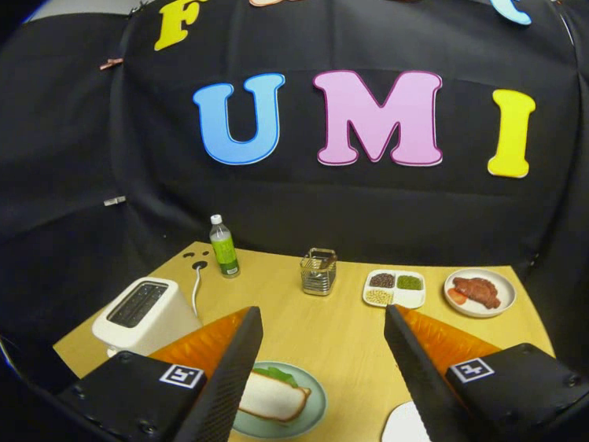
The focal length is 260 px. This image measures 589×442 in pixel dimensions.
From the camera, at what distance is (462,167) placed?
0.589m

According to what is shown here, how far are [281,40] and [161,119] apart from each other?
0.566m

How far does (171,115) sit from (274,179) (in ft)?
1.671

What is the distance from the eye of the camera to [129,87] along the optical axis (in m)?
0.832

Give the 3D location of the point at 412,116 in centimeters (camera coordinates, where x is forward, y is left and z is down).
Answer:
(57.8, -30.6, -32.0)

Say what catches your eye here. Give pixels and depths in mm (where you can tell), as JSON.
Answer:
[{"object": "pale green plate", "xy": [305, 419]}, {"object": "empty white tray", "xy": [403, 431]}, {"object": "wooden table", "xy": [317, 325], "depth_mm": 537}]

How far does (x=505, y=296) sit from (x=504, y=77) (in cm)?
69.4

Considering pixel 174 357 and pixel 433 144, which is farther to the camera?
pixel 433 144

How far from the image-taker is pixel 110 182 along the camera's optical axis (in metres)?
0.942

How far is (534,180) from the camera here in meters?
0.514

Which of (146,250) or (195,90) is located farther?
(146,250)

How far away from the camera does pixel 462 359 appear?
0.074 m

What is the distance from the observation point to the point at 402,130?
60.5 centimetres

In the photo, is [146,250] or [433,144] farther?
[146,250]

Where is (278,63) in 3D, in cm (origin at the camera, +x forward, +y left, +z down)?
(62.9, 6.2, -53.1)

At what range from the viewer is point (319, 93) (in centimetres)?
63.5

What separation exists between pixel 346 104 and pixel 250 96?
0.299m

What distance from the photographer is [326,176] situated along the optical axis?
2.406 ft
